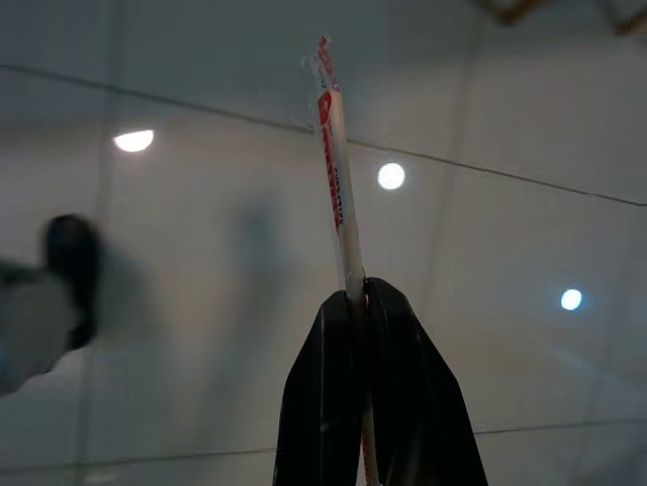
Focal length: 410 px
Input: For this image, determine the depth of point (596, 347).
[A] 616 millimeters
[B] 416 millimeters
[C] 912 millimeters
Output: [C]
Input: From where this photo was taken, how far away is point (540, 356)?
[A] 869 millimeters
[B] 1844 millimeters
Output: [A]
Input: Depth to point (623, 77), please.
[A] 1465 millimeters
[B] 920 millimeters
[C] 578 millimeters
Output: [B]
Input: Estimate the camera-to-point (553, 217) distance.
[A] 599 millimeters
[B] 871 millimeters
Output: [B]
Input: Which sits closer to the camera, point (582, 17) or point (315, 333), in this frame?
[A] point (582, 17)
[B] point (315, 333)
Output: [B]
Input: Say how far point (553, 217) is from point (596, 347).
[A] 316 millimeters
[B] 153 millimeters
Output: [A]
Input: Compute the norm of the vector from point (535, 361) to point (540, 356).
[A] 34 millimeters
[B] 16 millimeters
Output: [B]
